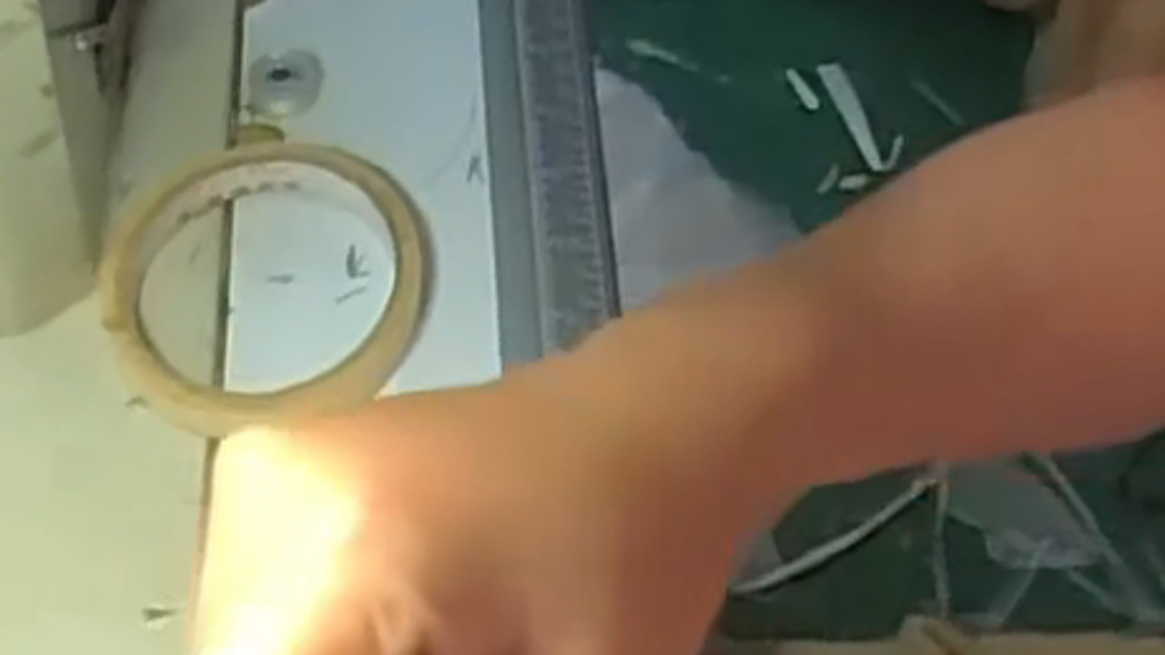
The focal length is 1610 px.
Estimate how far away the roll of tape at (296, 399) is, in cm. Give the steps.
Endpoints: (100, 290), (430, 290)
Physical size ≈ 9.5 cm
Size in the image = 430 − 100 = 330 px
Distance = focal length × physical size / size in the image = 1610 × 9.5 / 330 = 46.3 cm
